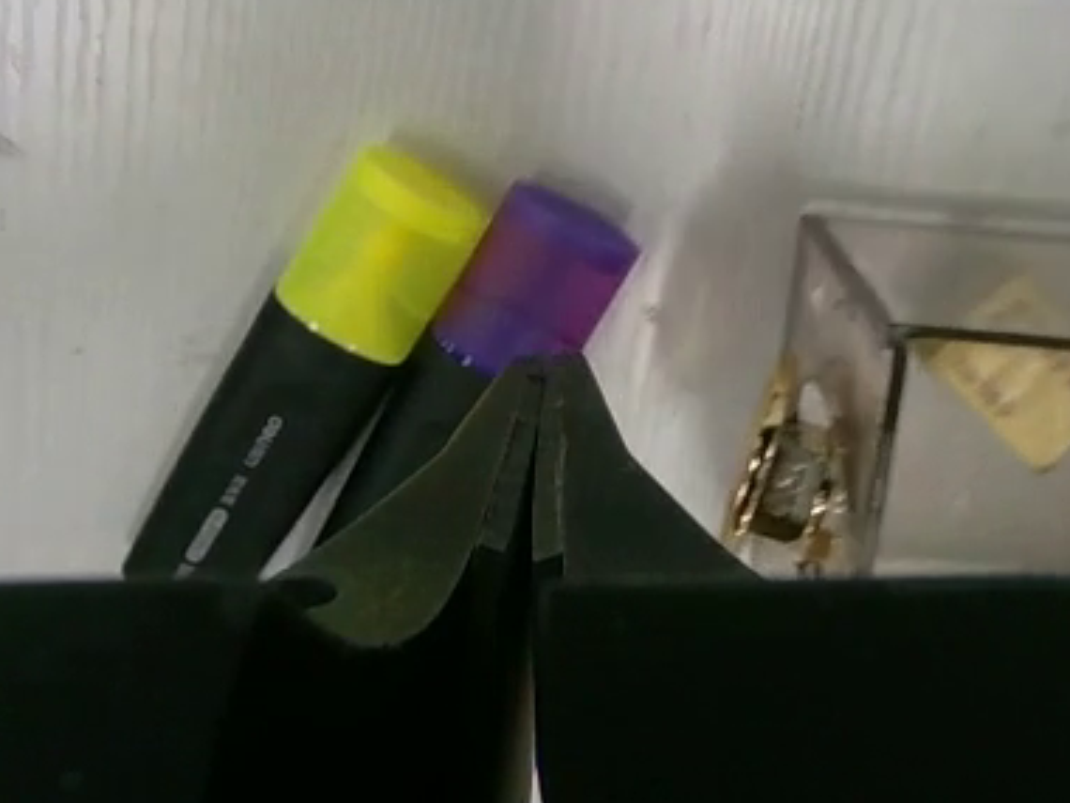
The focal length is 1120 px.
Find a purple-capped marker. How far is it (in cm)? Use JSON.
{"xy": [547, 266], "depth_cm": 19.5}
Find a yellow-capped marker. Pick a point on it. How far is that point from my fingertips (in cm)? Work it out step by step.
Where the fingertips would meet: pixel (549, 383), depth ≈ 14.9 cm
Yellow-capped marker: pixel (398, 229), depth ≈ 19.2 cm
Ahead = object depth - fingertip depth = 19.2 - 14.9 = 4.3 cm
Right of the fingertips ≈ -2.8 cm
Down from the fingertips ≈ -2.1 cm
Distance = sqrt(ahead^2 + right^2 + down^2) = sqrt(4.3^2 + (-2.8)^2 + (-2.1)^2) = 5.5 cm
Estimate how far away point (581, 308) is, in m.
0.197
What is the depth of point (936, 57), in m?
0.199
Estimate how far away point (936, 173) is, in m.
0.205
